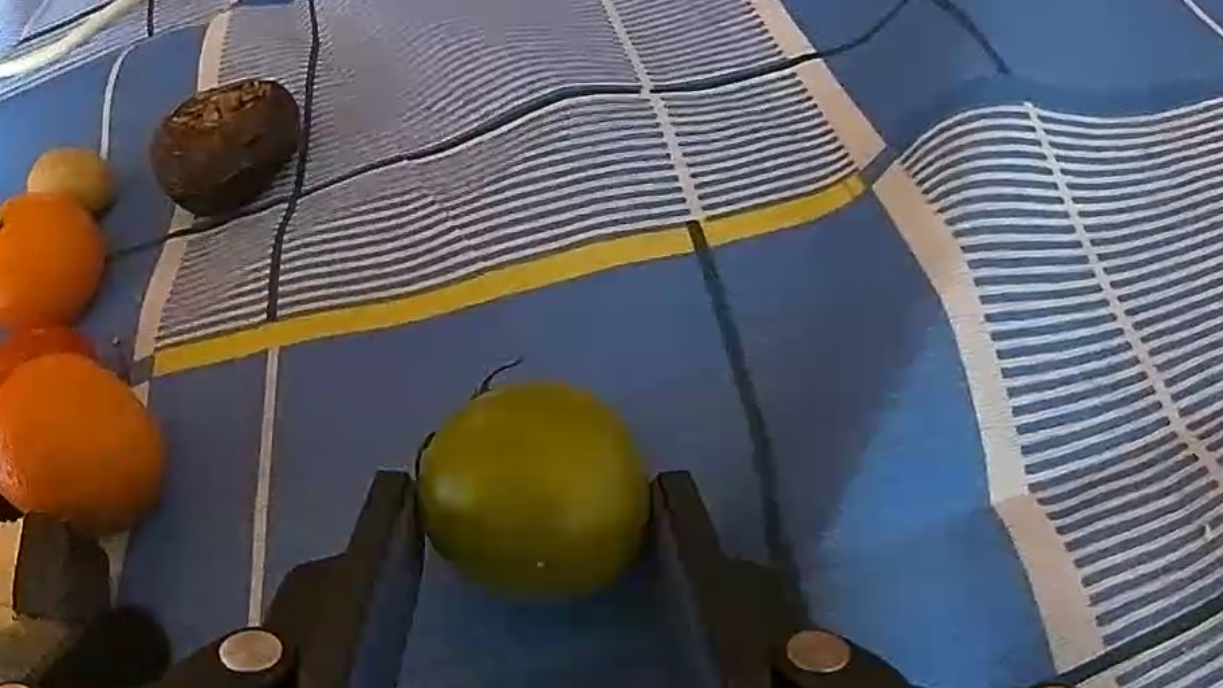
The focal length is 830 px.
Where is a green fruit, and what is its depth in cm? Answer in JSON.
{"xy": [537, 502], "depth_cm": 10.7}
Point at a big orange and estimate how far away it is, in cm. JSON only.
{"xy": [67, 436], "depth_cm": 13.6}
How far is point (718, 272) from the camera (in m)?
0.157
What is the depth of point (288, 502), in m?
0.149
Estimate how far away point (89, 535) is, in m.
0.138
